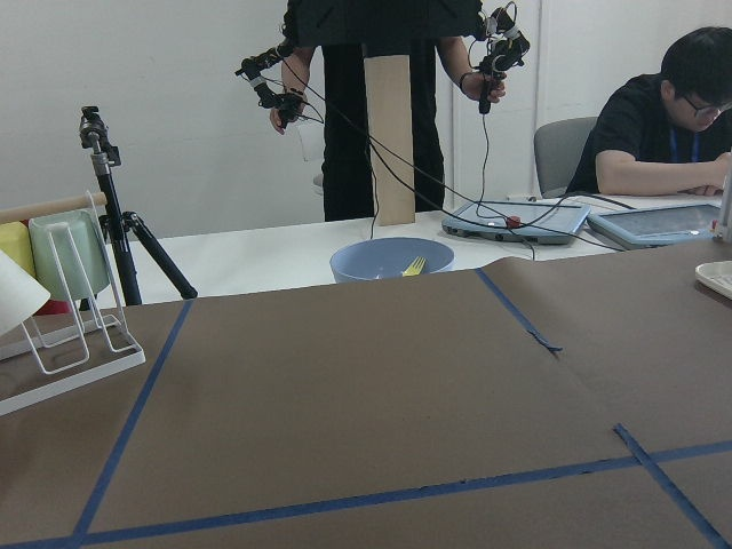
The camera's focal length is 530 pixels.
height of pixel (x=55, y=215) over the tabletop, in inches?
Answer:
6.2 in
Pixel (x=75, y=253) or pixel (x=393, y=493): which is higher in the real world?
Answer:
pixel (x=75, y=253)
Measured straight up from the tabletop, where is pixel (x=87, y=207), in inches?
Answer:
6.3 in
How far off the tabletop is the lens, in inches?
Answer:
11.4 in
